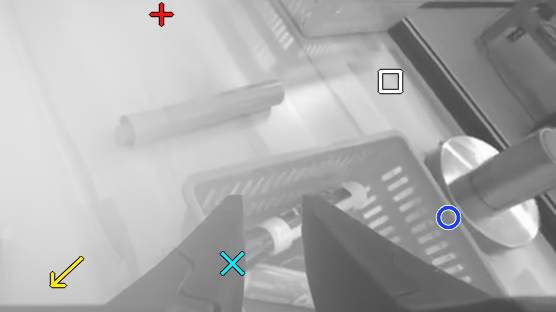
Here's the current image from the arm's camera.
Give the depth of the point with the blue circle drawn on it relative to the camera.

roughly 24.5 cm

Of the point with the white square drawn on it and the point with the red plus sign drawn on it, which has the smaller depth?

the point with the red plus sign drawn on it

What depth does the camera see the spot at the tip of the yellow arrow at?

roughly 17.6 cm

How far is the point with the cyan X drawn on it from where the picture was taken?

roughly 7.3 cm

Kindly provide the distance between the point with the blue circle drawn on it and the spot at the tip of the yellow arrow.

roughly 20.6 cm

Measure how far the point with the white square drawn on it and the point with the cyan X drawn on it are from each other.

roughly 35.8 cm

